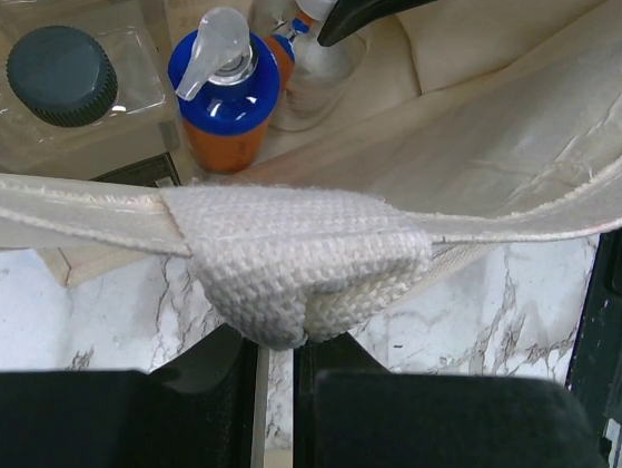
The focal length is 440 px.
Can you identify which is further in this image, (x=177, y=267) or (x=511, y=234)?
(x=177, y=267)

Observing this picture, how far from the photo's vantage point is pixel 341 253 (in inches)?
2.99

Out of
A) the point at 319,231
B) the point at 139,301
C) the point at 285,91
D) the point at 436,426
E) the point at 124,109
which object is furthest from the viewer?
the point at 139,301

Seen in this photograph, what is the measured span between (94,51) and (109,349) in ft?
0.727

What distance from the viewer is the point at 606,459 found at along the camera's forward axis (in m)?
0.376

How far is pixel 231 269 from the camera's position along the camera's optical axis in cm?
7.2

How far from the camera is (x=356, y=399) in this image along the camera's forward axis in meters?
0.033

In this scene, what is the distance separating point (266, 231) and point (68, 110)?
12.8cm

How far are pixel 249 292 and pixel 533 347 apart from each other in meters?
0.379

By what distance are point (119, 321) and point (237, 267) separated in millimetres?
281

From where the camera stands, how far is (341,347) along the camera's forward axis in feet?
0.294

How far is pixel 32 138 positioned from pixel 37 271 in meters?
0.177

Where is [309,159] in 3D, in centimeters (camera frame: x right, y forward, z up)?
(-0.1, 34.5, 5.8)

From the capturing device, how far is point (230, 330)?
9.9 centimetres

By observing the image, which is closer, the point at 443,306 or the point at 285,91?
the point at 285,91

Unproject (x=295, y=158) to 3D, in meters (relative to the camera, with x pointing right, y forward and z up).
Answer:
(-0.012, 0.348, 0.060)

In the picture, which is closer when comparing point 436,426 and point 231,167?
point 436,426

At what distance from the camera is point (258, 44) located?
216 mm

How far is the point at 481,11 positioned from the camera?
282 millimetres

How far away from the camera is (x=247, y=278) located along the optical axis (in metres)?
0.073

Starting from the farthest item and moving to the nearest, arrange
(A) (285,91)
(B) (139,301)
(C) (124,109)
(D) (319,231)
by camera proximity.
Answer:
(B) (139,301) > (A) (285,91) > (C) (124,109) > (D) (319,231)

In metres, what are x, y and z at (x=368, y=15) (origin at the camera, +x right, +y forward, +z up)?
(0.028, 0.209, 0.104)

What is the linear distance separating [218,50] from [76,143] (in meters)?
0.072
